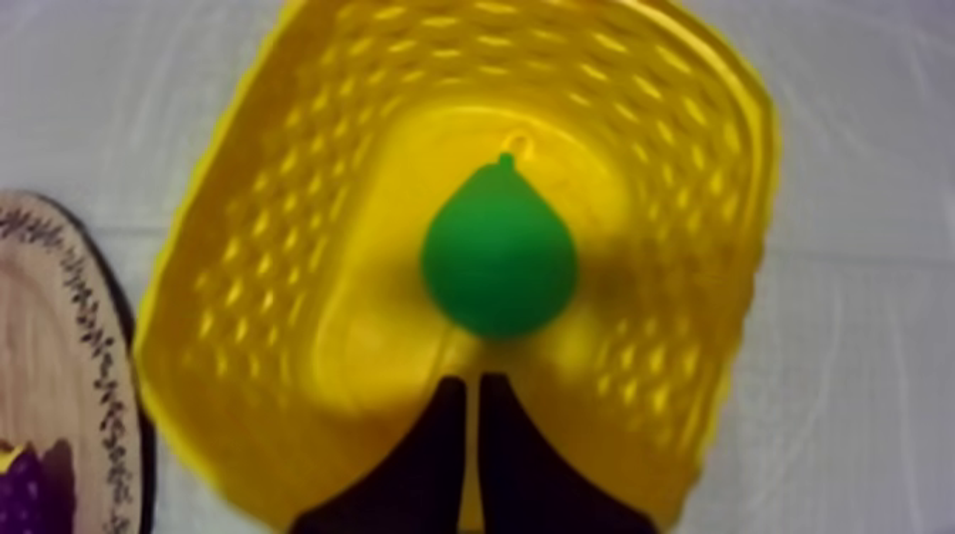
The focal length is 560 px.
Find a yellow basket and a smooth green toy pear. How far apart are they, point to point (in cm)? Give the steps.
Yellow basket: pixel (300, 345), depth ≈ 23.0 cm
Smooth green toy pear: pixel (499, 259), depth ≈ 25.3 cm
Offset in the image plane ≈ 9.5 cm
Depth offset = 25.3 − 23.0 = 2.3 cm
Straight-line distance = √(offset in the image plane² + depth offset²) = √(9.5² + 2.3²) = 9.8 cm
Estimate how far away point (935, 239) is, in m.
0.266
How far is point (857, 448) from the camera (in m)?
0.243
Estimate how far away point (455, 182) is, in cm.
26.3
